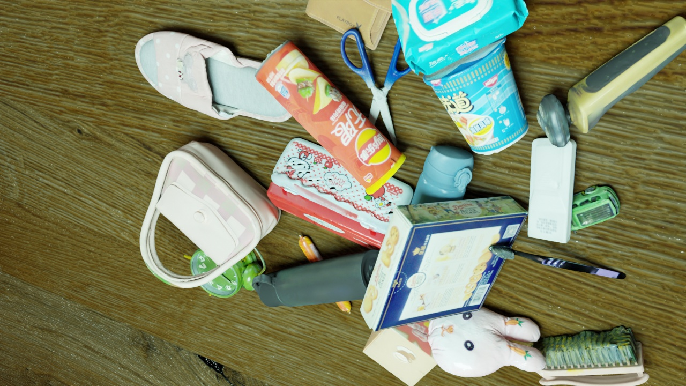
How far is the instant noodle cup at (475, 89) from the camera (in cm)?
56.6
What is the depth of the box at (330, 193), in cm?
73.0
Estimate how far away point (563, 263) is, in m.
0.619
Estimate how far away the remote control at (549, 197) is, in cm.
59.4
